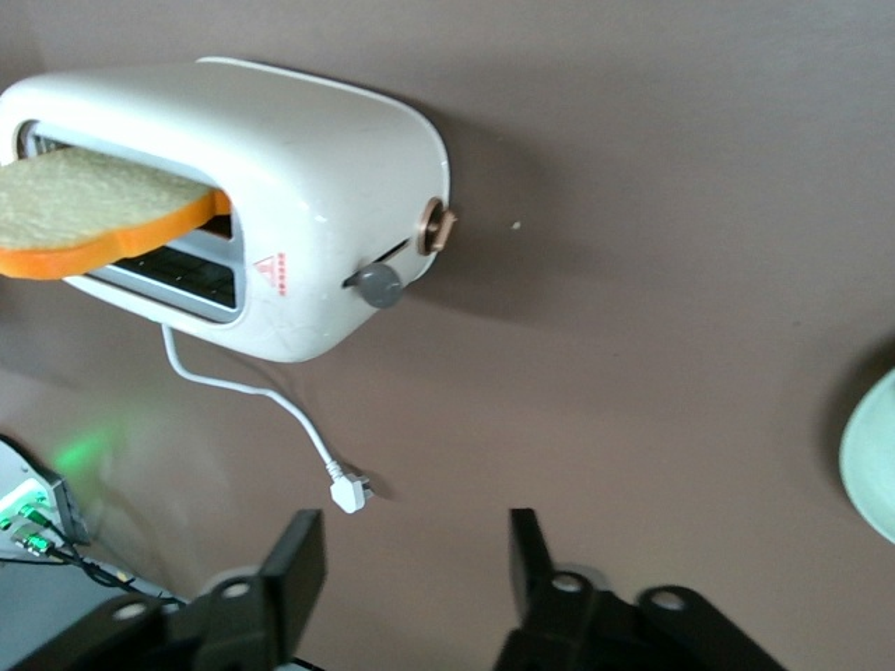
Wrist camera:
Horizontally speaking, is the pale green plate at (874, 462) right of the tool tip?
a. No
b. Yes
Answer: b
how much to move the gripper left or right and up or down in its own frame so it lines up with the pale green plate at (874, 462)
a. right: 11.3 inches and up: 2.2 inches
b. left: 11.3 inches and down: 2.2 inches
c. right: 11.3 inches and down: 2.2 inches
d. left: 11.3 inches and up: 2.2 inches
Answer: c
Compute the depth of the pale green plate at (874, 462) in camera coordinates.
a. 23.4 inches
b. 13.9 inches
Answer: b
